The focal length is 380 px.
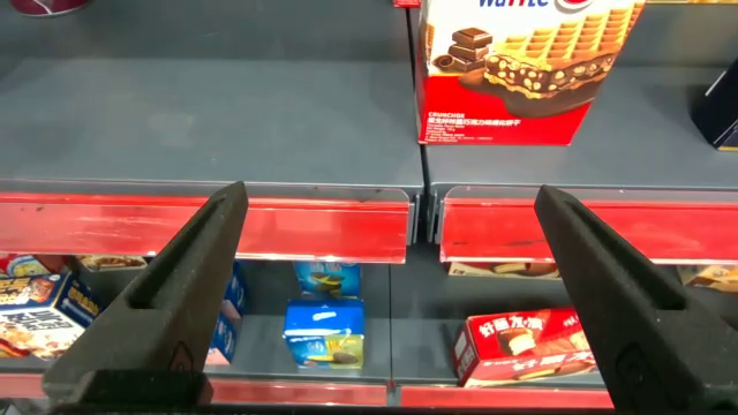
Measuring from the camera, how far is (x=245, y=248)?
0.229 m

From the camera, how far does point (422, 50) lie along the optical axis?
0.213 metres

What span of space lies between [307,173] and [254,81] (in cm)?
11.1

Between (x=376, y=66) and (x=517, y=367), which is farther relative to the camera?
(x=517, y=367)

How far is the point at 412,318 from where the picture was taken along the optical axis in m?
0.589

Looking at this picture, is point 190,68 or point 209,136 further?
point 190,68

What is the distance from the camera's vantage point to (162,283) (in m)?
0.082

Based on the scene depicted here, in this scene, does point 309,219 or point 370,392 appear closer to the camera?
point 309,219

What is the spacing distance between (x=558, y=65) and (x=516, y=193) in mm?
71

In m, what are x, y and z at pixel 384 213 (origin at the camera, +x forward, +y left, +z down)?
(0.216, -0.010, 0.004)

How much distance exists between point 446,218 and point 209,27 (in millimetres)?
285

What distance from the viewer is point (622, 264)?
0.293 ft

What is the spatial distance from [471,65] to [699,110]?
0.560 ft

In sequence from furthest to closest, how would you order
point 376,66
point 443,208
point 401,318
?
1. point 401,318
2. point 376,66
3. point 443,208

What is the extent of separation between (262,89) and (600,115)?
240mm

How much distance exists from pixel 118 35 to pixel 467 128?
32.3 centimetres

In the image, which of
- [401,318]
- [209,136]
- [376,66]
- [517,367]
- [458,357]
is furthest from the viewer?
[401,318]

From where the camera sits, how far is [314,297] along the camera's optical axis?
59.5 cm

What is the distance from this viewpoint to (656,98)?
0.266 metres

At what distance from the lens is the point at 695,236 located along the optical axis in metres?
0.218

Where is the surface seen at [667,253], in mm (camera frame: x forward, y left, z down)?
(223, -179, 28)

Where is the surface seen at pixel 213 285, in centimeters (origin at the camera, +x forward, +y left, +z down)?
(9.5, 3.8, 2.0)

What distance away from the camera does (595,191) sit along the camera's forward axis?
0.700 feet
